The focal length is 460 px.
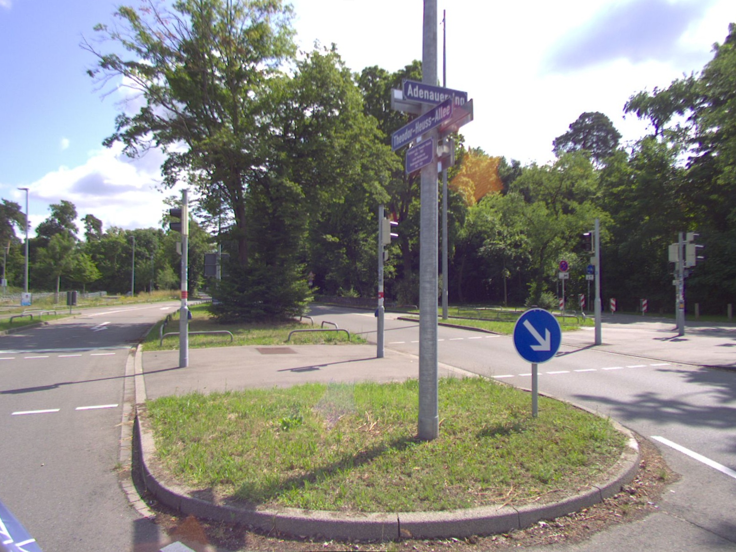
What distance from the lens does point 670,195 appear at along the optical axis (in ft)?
122

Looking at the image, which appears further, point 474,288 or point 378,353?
point 474,288

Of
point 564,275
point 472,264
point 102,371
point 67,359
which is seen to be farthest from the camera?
point 472,264

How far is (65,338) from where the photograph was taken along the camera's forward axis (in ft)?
51.5

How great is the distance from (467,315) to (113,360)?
24.0 meters

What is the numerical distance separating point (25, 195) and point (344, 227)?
2589 centimetres

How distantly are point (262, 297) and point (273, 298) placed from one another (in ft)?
2.05

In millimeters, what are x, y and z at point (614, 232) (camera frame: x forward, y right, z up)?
(35820, 18811, 3244)

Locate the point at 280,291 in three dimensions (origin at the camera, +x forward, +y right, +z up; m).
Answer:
(17.91, -3.43, -0.59)

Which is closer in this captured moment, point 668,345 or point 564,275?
point 668,345

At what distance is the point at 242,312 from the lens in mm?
17636

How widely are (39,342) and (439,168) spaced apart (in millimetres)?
15269

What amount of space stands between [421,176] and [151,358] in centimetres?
918

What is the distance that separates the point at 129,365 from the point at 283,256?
1066 centimetres

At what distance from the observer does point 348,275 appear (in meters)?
49.0

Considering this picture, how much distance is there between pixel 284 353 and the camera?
11.7m

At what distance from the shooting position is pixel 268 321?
1822cm

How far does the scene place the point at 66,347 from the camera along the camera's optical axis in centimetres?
1340

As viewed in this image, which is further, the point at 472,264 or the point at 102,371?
the point at 472,264

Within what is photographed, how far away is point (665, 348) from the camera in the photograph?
12.5 m

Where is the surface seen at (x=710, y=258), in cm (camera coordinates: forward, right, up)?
(2935, 2127, 105)

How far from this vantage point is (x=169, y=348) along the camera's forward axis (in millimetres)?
12144

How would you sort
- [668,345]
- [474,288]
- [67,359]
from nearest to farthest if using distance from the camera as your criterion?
[67,359] → [668,345] → [474,288]
